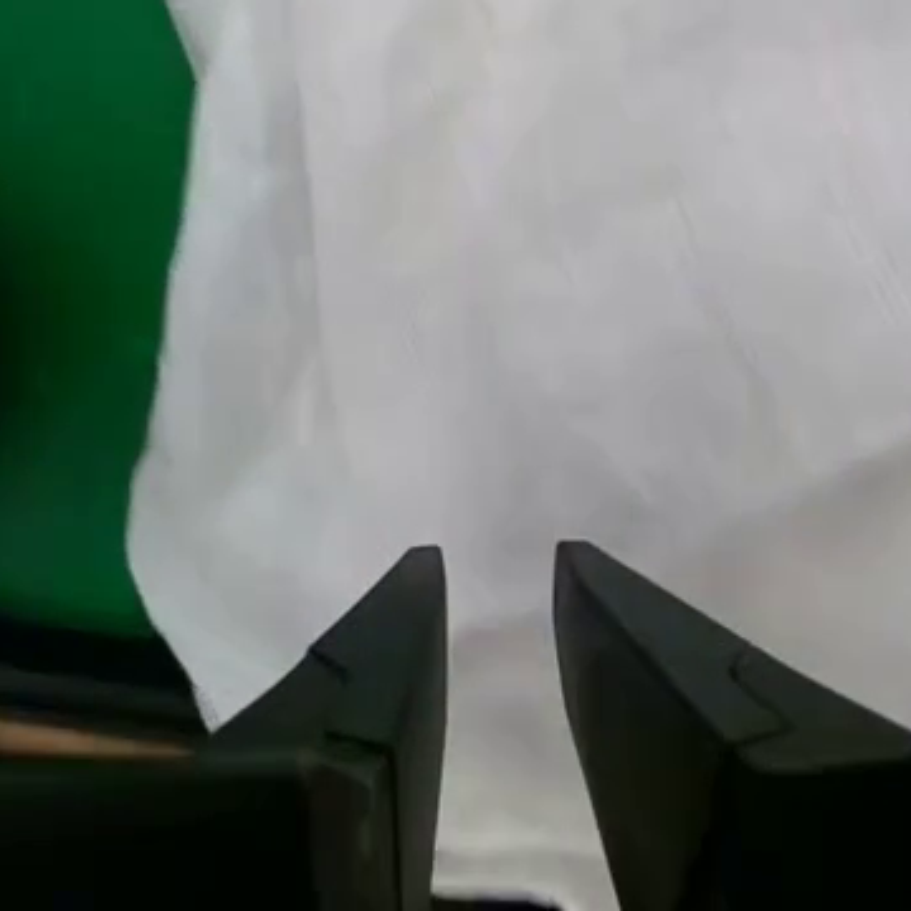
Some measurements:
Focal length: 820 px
Measure the sideways offset of the cloth at pixel (707, 282) from the jaws. Use centimeters. No need to be exact.
Right by 5 centimeters
In the gripper's frame of reference, is the cloth at pixel (707, 282) up or down from the jaws' axis, and how much (centimeters)? No need to be exact.
Up by 3 centimeters
